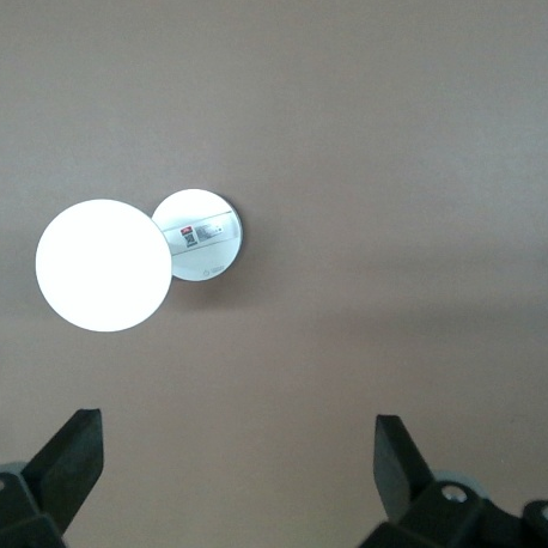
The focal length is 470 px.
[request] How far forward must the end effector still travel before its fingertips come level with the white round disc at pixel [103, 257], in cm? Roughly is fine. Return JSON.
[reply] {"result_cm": 25}
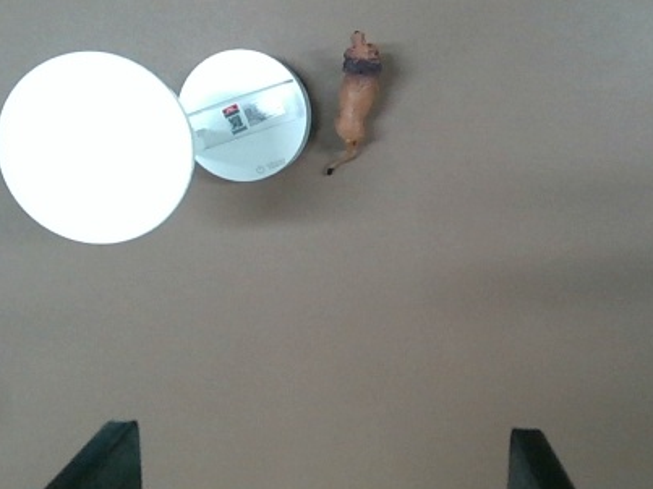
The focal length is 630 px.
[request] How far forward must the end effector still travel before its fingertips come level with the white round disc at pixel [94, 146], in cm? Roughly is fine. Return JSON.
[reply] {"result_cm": 23}
